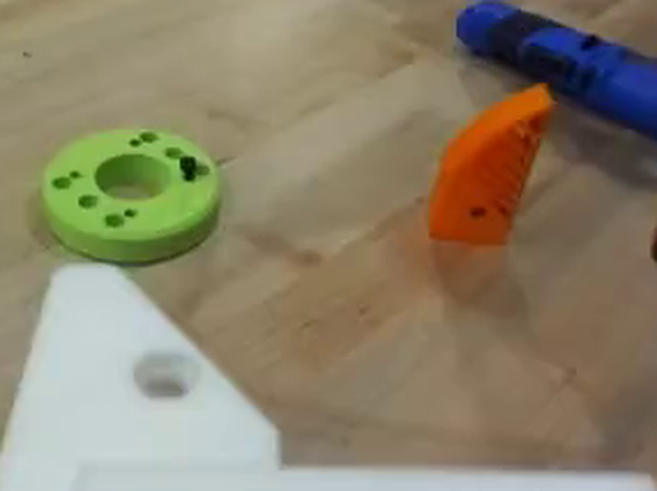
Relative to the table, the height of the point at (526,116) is 0.080 meters.
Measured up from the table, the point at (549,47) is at 0.032 meters.
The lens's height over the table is 0.285 meters.
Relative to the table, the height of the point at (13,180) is 0.000 meters.
